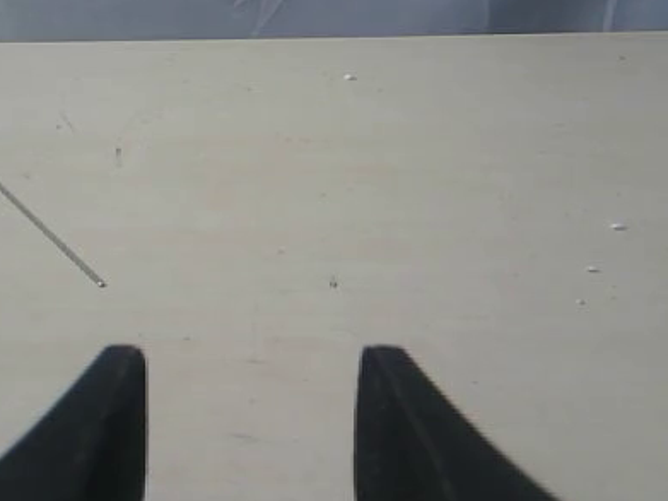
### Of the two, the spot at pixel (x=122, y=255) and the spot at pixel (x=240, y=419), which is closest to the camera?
It's the spot at pixel (x=240, y=419).

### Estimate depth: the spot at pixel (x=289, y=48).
65.1cm or so.

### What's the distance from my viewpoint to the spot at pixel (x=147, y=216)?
Close to 46.3cm.

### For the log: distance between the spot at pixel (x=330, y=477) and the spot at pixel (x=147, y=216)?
Close to 19.5cm.

